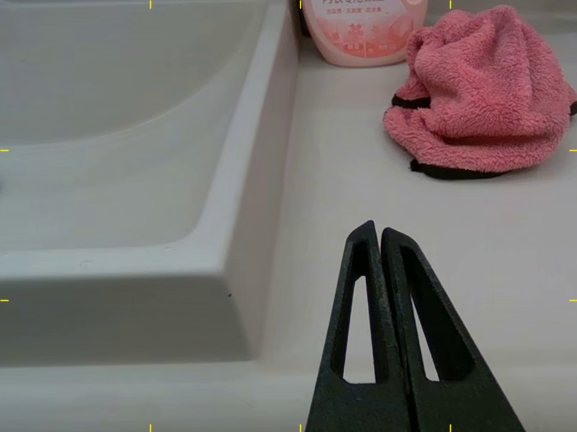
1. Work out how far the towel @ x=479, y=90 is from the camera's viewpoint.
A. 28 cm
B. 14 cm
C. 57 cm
A.
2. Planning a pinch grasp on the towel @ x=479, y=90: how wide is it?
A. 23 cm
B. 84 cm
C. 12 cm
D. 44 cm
C.
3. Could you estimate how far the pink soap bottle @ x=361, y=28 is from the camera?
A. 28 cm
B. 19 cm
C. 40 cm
C.
